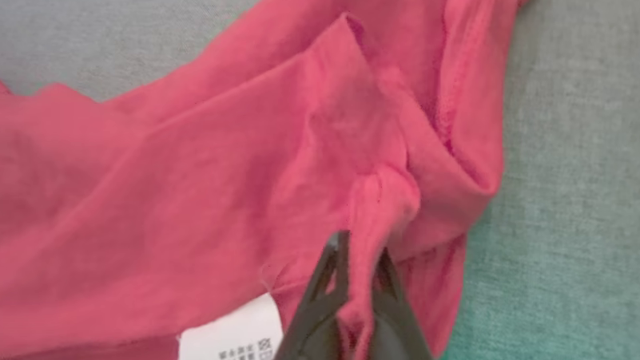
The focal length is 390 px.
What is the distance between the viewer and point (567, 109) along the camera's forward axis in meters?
0.129

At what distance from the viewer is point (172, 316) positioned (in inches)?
4.20

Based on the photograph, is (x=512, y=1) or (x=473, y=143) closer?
(x=473, y=143)

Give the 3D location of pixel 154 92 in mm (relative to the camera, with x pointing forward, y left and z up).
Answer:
(152, 60, 32)

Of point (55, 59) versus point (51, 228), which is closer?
point (51, 228)

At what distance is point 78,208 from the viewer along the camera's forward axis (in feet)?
0.393

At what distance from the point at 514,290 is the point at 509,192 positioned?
3.1 cm

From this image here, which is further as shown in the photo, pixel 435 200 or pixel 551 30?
pixel 551 30

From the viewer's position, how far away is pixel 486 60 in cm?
12.1

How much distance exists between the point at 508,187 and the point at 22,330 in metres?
0.152

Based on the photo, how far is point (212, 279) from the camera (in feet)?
0.358

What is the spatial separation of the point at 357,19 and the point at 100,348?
12.3 cm

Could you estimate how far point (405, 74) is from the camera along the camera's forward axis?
0.131 metres

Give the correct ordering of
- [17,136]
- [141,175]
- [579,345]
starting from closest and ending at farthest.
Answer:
[579,345], [141,175], [17,136]

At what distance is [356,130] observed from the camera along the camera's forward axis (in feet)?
0.365

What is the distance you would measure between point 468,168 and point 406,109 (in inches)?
0.94

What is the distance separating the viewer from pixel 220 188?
0.382 ft

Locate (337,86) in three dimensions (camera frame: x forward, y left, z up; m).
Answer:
(0.113, -0.005, 0.026)

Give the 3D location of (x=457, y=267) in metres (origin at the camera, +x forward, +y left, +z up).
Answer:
(0.107, -0.039, -0.025)

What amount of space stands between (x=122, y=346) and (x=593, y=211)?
0.466ft

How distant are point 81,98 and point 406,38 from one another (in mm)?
115

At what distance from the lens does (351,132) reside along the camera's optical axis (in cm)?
11.2

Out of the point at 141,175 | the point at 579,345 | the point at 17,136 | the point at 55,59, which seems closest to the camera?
the point at 579,345
